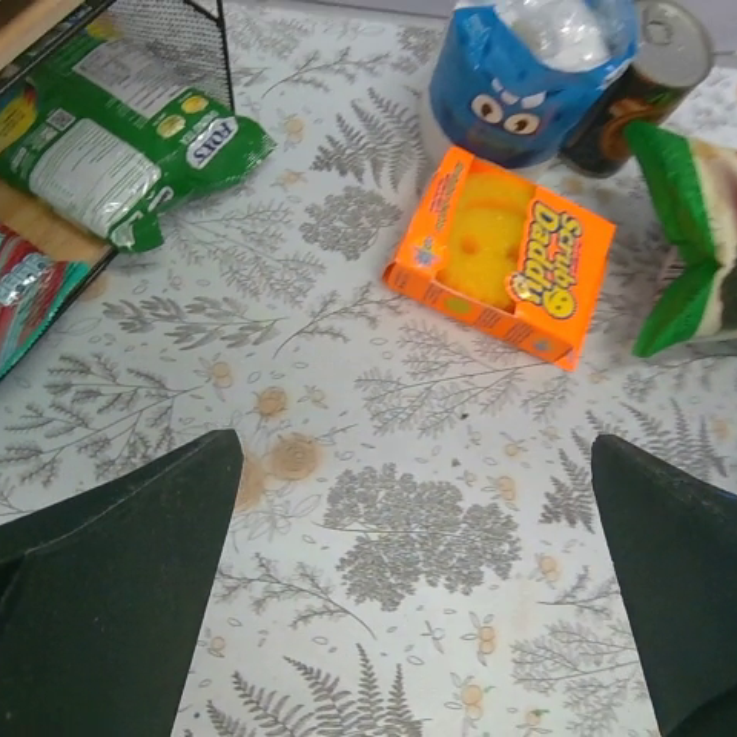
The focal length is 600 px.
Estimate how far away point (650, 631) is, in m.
0.113
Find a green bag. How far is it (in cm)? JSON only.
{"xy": [102, 134], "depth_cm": 36.6}
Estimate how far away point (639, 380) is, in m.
0.455
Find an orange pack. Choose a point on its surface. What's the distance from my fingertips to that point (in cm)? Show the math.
Where the fingertips would meet: pixel (413, 447), depth ≈ 14.9 cm
Orange pack: pixel (498, 252), depth ≈ 41.3 cm
Forward = object depth - fingertip depth = 41.3 - 14.9 = 26.4 cm
Right of the fingertips ≈ 5.5 cm
Down from the fingertips ≈ -10.1 cm
Distance = sqrt(forward^2 + right^2 + down^2) = sqrt(26.4^2 + 5.5^2 + (-10.1)^2) = 28.8 cm
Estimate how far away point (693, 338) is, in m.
0.406
